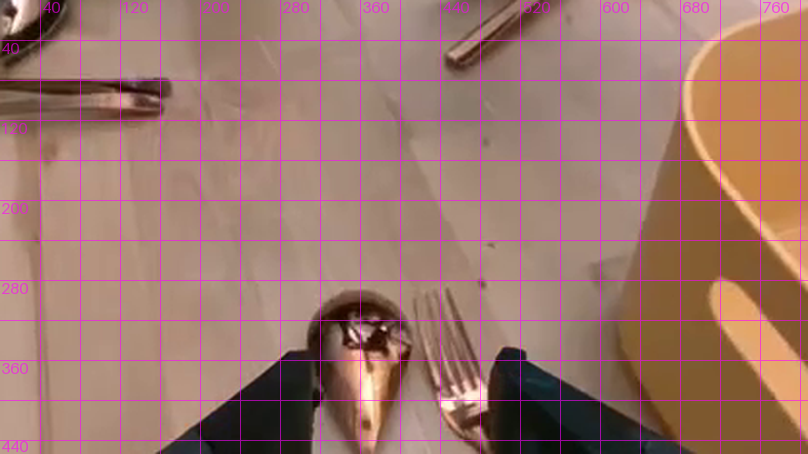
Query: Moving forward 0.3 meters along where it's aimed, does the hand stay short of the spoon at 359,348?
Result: no
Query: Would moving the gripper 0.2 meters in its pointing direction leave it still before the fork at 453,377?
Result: no
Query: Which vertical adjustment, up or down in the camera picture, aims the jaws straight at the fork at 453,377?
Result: down
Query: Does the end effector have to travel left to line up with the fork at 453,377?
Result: no
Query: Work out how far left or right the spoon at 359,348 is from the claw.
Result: left by 0.004 meters
